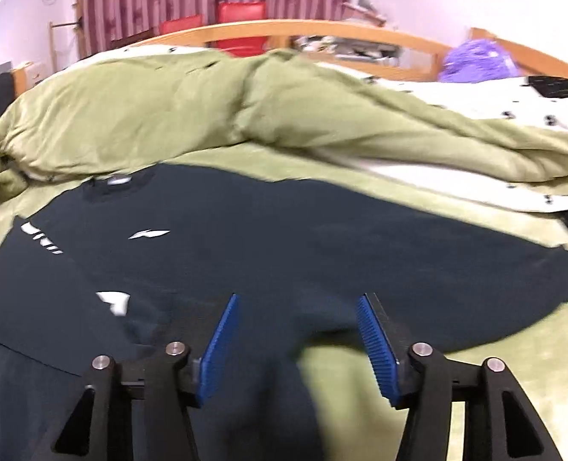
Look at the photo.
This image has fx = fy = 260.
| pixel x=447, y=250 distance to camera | 26.4 centimetres |
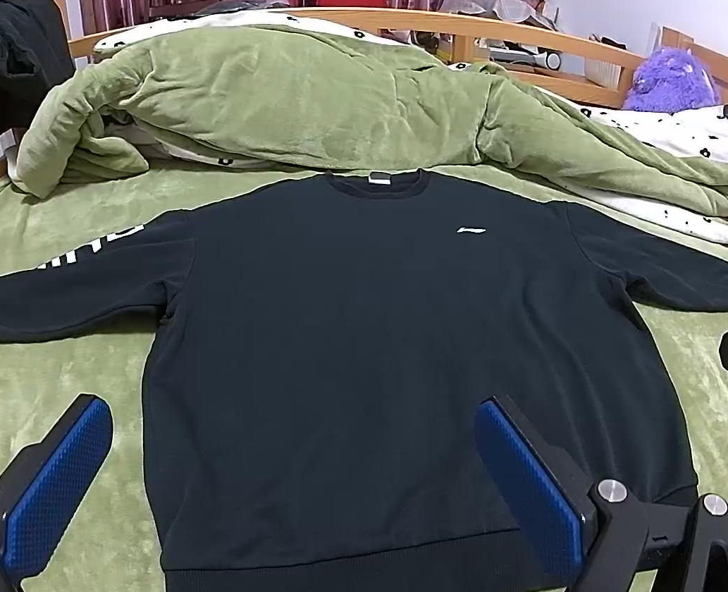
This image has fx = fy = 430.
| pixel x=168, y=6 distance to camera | 174.2 centimetres |
